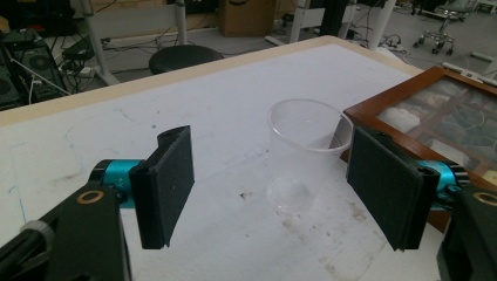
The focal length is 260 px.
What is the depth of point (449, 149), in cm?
26.5
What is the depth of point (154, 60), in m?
1.005
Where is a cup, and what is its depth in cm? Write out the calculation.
Location: (311, 127)
Edge pixels: (308, 208), (310, 100)
Size in pixels = √((310 - 308)² + (208 - 100)²) = 108 px
True size ≈ 10.2 cm
Distance from the camera = focal length · true size / size in pixels = 260 · 10.2 / 108 = 24.6 cm
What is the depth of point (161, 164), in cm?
7.6
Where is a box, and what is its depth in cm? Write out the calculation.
Location: (245, 14)
Edge pixels: (219, 18), (273, 18)
Size in pixels = 273 - 219 = 54 px
True size ≈ 54.4 cm
Distance from the camera = focal length · true size / size in pixels = 260 · 54.4 / 54 = 261.9 cm
